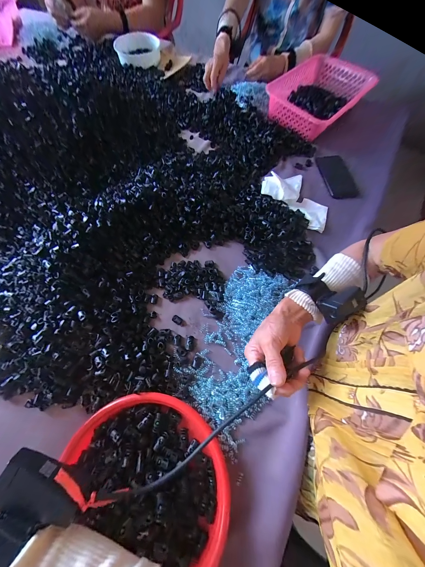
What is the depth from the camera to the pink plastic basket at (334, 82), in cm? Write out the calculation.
Edge pixels: (279, 123), (351, 63)
Real size across the line of sight: about 28.7 cm
Apparent size = sqrt((351 - 279)^2 + (123 - 63)^2) = 94 px
Focal length: about 200 px
Depth = focal length * real size / apparent size = 200 * 28.7 / 94 = 61.1 cm
